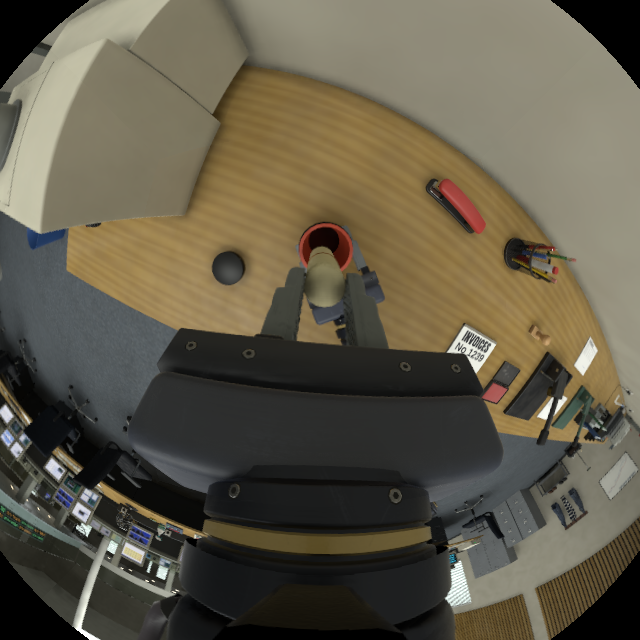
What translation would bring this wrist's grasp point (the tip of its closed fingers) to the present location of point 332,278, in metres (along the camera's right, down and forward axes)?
(0.005, -0.001, -0.012)

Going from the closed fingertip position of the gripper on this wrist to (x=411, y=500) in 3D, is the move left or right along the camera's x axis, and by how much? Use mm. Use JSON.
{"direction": "right", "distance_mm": 16}

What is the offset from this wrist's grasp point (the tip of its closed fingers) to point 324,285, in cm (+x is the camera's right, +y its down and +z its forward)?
(0.0, 0.3, -1.0)

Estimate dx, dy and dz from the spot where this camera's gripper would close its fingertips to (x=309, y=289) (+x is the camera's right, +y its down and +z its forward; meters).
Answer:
(-0.010, 0.006, -0.009)

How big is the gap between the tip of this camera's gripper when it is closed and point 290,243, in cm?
31.6

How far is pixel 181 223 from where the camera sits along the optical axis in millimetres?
422

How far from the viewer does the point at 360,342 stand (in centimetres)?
10.1

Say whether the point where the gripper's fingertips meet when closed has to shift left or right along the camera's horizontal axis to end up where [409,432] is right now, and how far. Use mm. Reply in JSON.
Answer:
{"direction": "right", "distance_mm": 20}

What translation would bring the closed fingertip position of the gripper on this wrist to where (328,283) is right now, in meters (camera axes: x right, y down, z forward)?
(0.002, 0.002, -0.011)

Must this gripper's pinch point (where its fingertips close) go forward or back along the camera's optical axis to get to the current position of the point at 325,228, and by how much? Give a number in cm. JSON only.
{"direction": "forward", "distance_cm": 26.8}

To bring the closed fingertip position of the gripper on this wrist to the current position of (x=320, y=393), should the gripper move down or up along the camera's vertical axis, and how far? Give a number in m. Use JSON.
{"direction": "down", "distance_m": 0.047}

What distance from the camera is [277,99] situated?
0.322 meters

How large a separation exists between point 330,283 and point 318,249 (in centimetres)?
10.5

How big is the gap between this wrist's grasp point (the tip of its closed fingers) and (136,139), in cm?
32.0

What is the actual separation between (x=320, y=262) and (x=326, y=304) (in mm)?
31

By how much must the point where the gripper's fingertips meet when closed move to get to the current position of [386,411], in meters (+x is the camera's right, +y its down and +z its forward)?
(0.015, 0.050, -0.103)

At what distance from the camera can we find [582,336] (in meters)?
0.540

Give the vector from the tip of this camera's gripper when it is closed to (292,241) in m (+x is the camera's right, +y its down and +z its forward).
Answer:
(-0.057, -0.128, 0.283)

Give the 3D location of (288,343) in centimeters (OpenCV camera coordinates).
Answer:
(-1.0, 0.8, 7.7)
